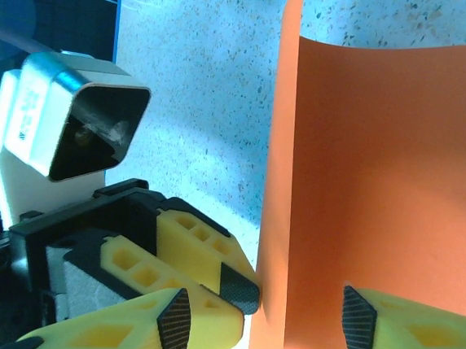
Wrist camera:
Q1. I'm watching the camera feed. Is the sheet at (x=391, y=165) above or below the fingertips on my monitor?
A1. Above

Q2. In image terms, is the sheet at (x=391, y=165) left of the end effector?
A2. No

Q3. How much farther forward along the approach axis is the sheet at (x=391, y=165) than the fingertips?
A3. 64 millimetres

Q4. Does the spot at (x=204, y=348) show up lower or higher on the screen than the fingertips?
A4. Lower

